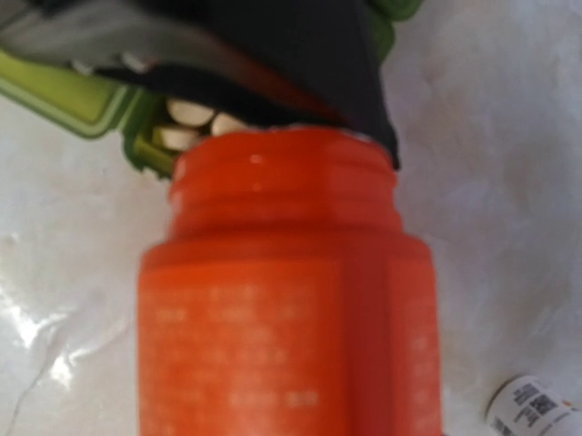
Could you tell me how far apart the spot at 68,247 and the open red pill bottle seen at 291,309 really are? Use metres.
0.083

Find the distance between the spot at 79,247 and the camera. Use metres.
0.116

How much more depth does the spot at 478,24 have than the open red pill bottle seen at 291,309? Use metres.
0.077

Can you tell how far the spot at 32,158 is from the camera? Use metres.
0.106

